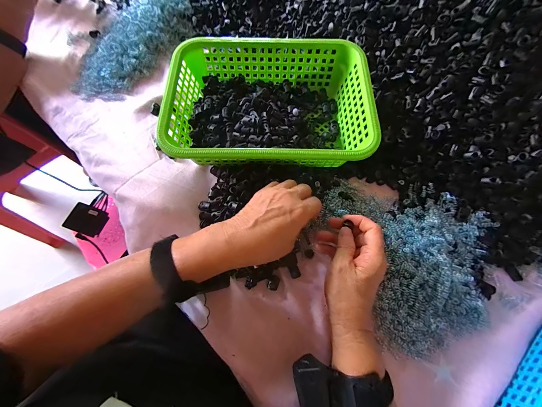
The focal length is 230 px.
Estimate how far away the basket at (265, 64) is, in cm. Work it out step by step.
Edges: (162, 99), (376, 105)
Physical size ~ 34.0 cm
Size in pixels = sqrt((376 - 162)**2 + (105 - 99)**2) = 214 px
Distance from the camera = focal length * physical size / size in pixels = 230 * 34.0 / 214 = 36.5 cm
